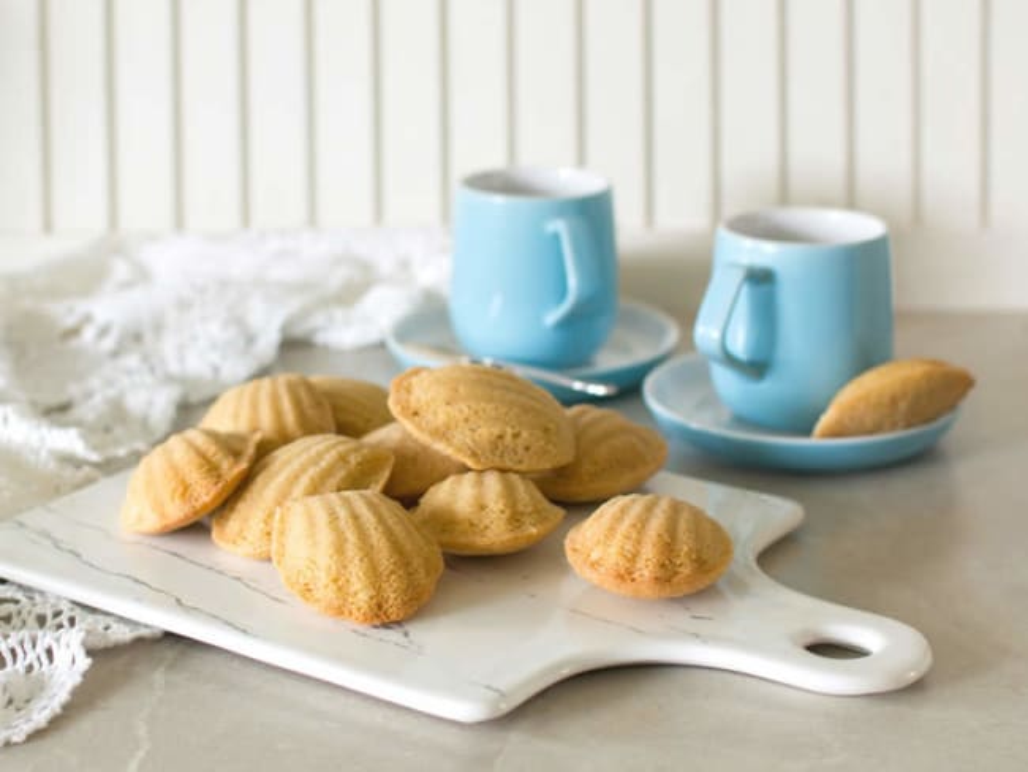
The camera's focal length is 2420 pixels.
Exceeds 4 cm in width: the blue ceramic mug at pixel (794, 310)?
Yes.

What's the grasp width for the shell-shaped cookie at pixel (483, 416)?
4.2 cm.

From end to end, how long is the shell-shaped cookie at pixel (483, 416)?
7.8 cm.

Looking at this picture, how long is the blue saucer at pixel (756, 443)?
13.1 cm.

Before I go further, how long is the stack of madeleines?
23.4 cm.

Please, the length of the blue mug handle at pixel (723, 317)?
4.8 cm.

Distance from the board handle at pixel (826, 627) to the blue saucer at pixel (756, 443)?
18.9 cm.

